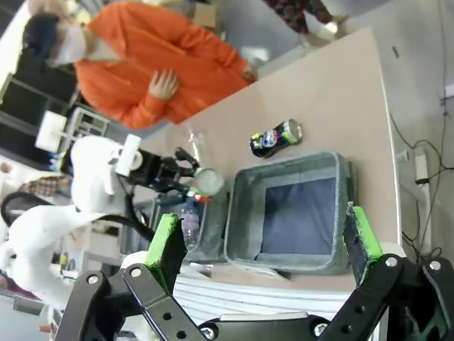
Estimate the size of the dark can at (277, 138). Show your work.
True size ≈ 13.6 cm
Edge pixels: (251, 150), (301, 128)
Apparent size = √((301 - 251)² + (150 - 128)²) = 55 px
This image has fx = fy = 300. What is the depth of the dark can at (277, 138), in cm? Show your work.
Distance = focal length · true size / apparent size = 300 · 13.6 / 55 = 74.2 cm
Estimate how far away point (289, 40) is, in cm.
231.4
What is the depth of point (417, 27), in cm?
153.9
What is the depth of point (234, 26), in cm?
303.7
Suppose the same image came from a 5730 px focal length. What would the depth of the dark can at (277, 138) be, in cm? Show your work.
Distance = focal length · true size / apparent size = 5730 · 13.6 / 55 = 1416.9 cm
